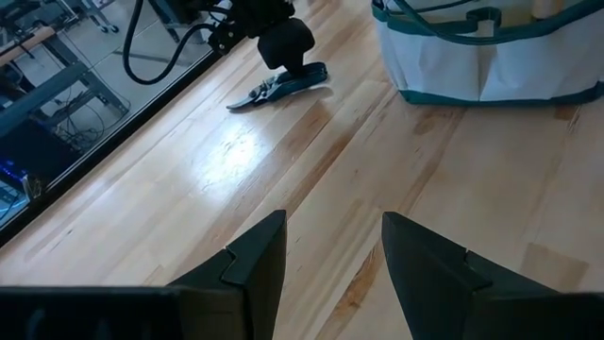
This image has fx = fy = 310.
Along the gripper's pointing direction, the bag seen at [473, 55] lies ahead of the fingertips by 6.7 inches.
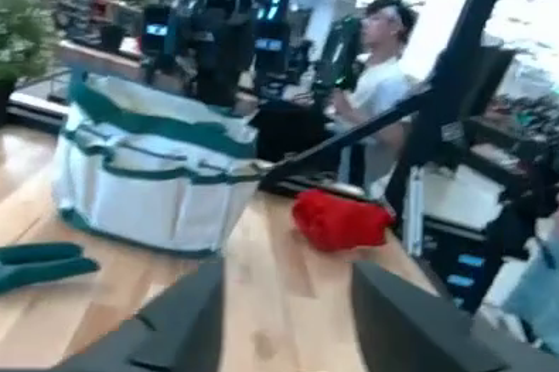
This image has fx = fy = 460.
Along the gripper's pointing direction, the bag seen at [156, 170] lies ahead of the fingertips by 12.9 inches.
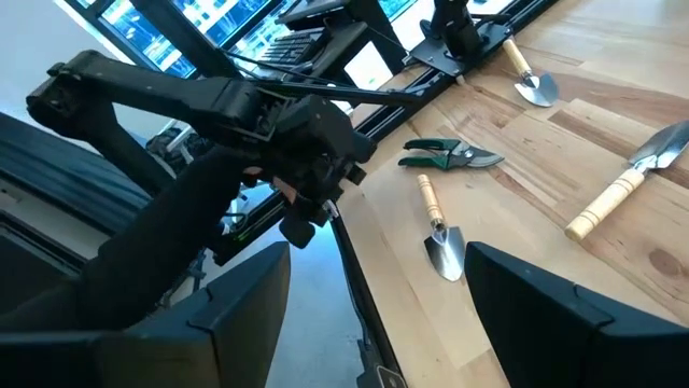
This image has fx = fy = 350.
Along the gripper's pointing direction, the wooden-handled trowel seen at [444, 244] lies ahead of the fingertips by 11.1 inches.
